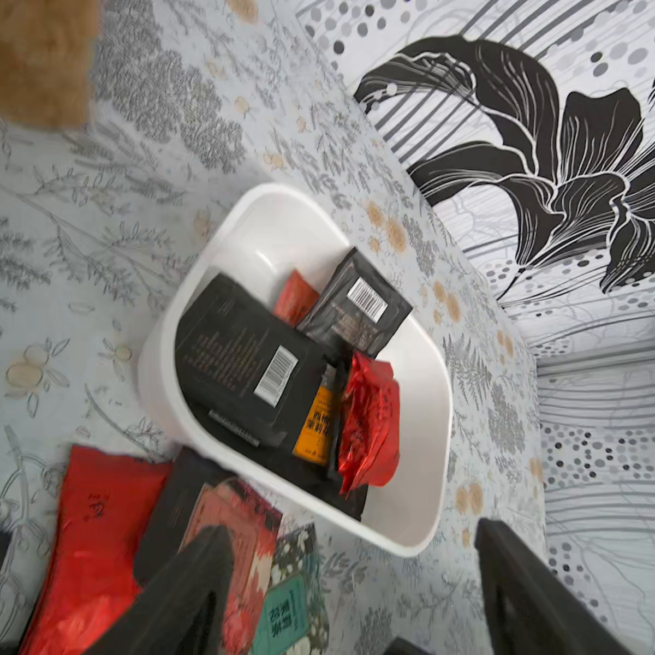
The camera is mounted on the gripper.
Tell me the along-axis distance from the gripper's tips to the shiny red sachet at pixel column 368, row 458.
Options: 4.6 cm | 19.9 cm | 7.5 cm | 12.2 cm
12.2 cm
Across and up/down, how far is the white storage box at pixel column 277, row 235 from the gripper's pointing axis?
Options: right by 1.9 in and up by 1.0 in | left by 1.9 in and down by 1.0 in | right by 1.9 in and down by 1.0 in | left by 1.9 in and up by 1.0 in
left by 1.9 in and up by 1.0 in
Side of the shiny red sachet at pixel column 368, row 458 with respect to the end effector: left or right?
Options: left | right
right
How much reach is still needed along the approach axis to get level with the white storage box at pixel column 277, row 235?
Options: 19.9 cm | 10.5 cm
19.9 cm
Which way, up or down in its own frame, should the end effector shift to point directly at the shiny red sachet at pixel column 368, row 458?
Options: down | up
down
